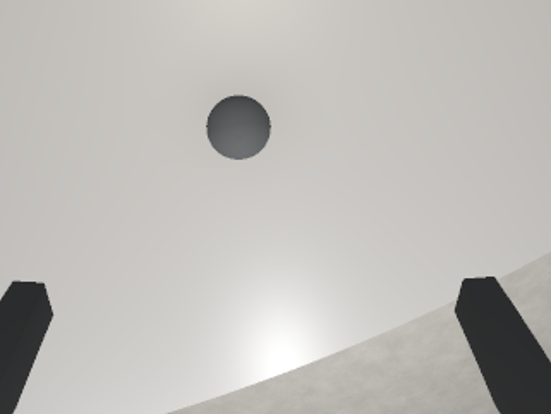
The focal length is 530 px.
nearer the camera, the spot at pixel <385, 224> or the ball at <239, 127> = The ball at <239, 127>
the spot at pixel <72, 389> to the spot at pixel <177, 280> depth separation = 7.3cm
the spot at pixel <268, 210>-the spot at pixel <175, 79> closer to camera = The spot at pixel <175, 79>
distance from camera to the spot at pixel <306, 124> = 34.6cm
